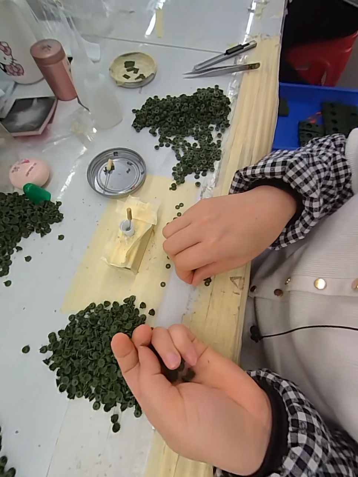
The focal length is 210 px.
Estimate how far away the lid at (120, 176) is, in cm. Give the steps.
Opposite edges: (86, 173), (146, 173)
True size across the line of sight ≈ 8.4 cm
Size in the image = 146 - 86 = 60 px
Depth = focal length * true size / size in the image = 210 * 8.4 / 60 = 29.4 cm
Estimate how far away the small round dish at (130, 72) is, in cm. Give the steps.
Opposite edges: (109, 70), (156, 70)
True size across the line of sight ≈ 8.3 cm
Size in the image = 156 - 109 = 47 px
Depth = focal length * true size / size in the image = 210 * 8.3 / 47 = 37.1 cm
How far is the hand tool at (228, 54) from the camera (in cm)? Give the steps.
Opposite edges: (192, 70), (256, 41)
True size across the line of sight ≈ 12.5 cm
Size in the image = sqrt((256 - 192)^2 + (70 - 41)^2) = 70 px
Depth = focal length * true size / size in the image = 210 * 12.5 / 70 = 37.5 cm
